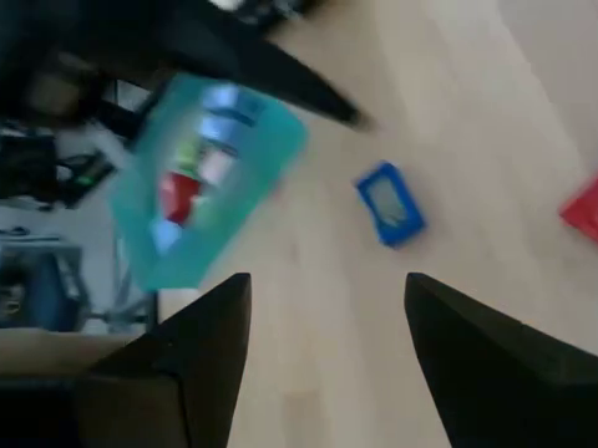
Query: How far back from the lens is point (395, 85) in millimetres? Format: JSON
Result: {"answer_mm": 360}
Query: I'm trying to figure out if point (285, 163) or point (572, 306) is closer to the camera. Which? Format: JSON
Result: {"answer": "point (572, 306)"}
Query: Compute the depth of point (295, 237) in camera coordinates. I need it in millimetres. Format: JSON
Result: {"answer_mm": 393}
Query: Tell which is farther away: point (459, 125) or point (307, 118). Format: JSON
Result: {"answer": "point (307, 118)"}
